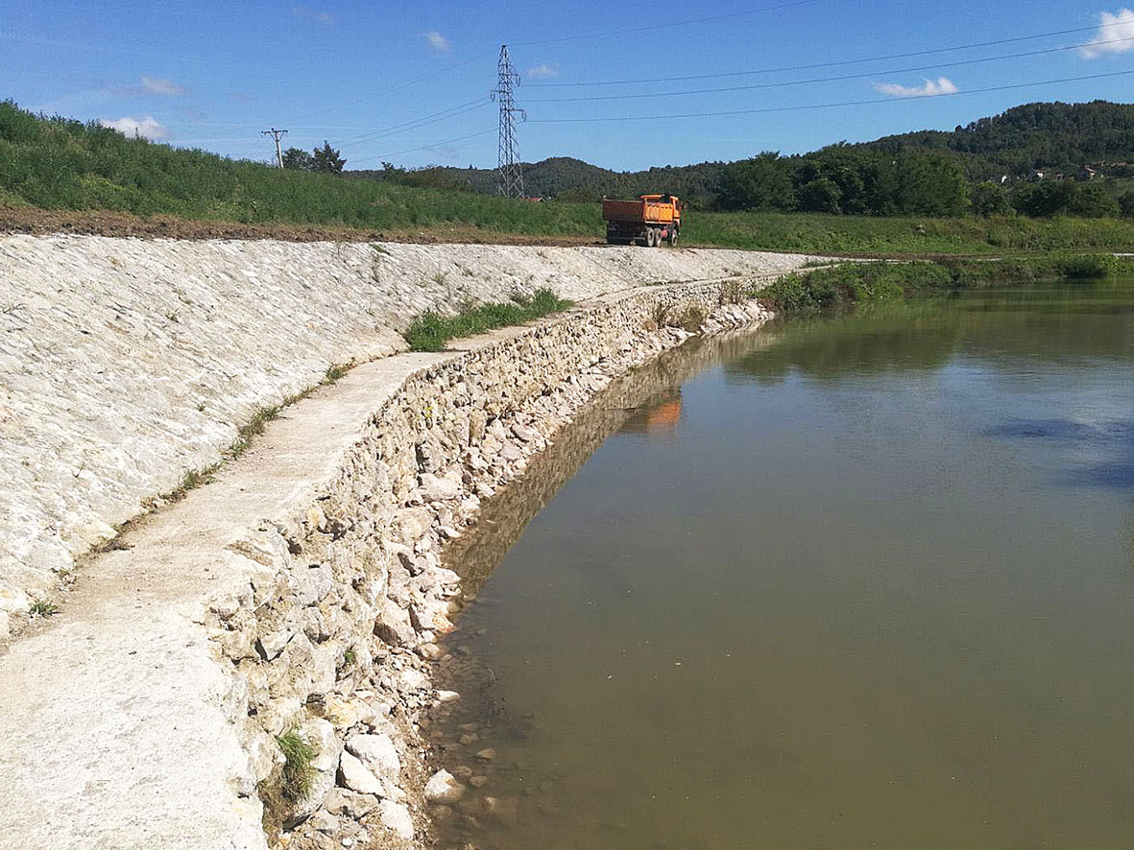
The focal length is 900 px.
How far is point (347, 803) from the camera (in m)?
4.910
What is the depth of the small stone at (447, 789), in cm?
574.6
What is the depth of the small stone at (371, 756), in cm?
553.1
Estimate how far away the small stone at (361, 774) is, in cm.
514.8
